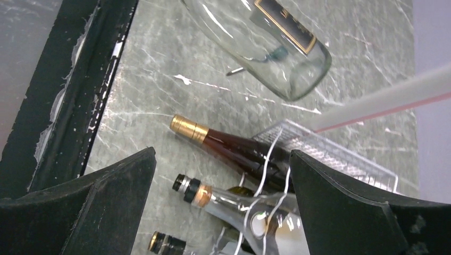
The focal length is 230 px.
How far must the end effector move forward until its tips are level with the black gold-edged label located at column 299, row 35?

I'd say 15 cm.

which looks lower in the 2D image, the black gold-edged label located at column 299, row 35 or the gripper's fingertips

In the 2D image, the gripper's fingertips appear lower than the black gold-edged label located at column 299, row 35.

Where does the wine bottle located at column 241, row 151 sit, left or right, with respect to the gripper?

I'd say right.

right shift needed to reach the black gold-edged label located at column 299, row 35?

yes

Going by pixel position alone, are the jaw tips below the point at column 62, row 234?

No.

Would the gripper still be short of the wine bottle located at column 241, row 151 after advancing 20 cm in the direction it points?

no

